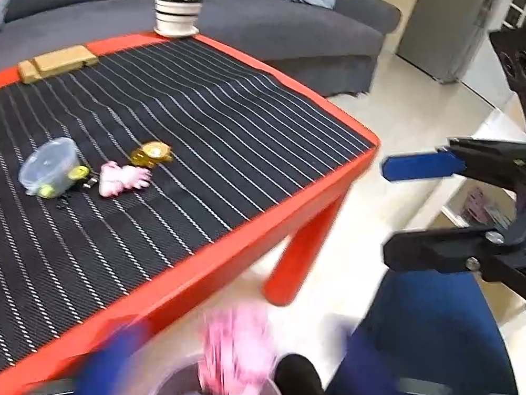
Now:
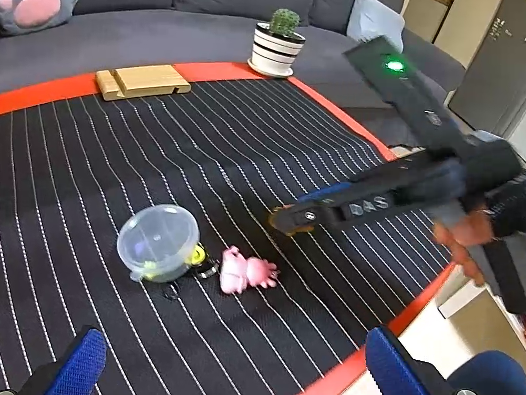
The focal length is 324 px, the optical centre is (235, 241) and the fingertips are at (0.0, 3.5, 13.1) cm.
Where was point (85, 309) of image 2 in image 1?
[0, 230]
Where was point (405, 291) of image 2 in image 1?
[293, 184]
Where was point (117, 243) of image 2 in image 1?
[19, 175]
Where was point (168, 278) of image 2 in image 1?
[57, 192]
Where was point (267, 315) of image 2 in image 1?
[142, 210]
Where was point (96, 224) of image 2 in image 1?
[11, 171]
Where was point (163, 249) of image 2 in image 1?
[49, 169]
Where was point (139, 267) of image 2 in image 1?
[33, 186]
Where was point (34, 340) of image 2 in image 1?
out of view
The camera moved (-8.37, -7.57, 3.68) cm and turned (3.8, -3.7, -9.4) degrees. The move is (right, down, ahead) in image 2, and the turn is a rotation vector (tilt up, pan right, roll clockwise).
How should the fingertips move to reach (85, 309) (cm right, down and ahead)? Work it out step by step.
In image 1: (0, 230)
Lens distortion: too large to triangulate
Depth ≈ 20.6 cm
Right of the camera ≈ -10.4 cm
Down from the camera ≈ 4.7 cm
Offset = (right, down, depth) - fingertips = (-10.4, 4.7, 20.6) - (0.0, 3.5, 13.1) = (-10.4, 1.2, 7.5) cm
Would the fingertips close on that exact spot? no
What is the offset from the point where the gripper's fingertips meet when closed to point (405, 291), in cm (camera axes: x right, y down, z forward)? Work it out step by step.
In image 1: (293, 184)
Lens distortion: too large to triangulate
Depth ≈ 28.8 cm
Right of the camera ≈ 17.0 cm
Down from the camera ≈ 5.0 cm
Offset = (right, down, depth) - fingertips = (17.0, 5.0, 28.8) - (0.0, 3.5, 13.1) = (17.0, 1.5, 15.7) cm
Would the fingertips close on that exact spot? no
